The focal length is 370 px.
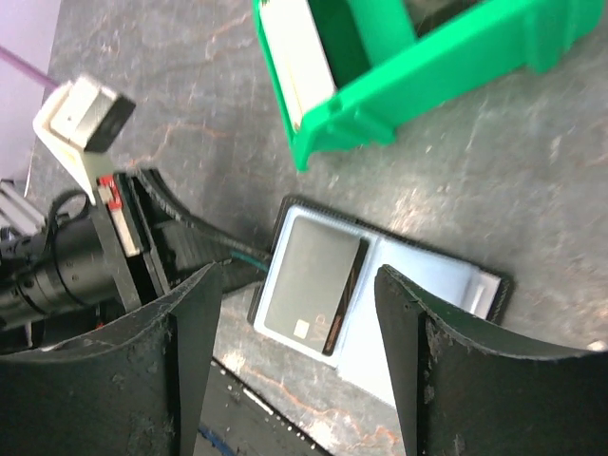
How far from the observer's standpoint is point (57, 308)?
0.24 m

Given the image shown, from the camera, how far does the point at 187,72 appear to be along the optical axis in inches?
13.59

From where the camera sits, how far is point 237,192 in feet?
1.02

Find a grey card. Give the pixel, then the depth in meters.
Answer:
(306, 285), 0.258 meters

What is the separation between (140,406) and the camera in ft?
0.24

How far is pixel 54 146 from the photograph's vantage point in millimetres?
211

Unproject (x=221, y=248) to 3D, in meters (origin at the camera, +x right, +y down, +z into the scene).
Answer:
(-0.056, 0.013, 0.259)

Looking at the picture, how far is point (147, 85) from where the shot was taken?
0.38 m

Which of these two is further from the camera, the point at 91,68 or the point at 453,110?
the point at 91,68

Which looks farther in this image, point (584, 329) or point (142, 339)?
point (584, 329)

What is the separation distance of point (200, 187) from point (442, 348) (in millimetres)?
288

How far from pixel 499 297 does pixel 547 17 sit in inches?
5.42

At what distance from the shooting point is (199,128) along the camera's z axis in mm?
336

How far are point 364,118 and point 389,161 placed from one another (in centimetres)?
6.5

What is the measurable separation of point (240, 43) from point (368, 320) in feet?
0.81

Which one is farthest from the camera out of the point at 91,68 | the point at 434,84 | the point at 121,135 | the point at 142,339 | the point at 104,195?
the point at 91,68

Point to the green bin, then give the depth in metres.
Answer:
[456, 57], 0.161 metres

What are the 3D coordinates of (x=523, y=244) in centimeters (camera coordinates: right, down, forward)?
(12.1, 0.8, 20.2)

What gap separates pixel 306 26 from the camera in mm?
209
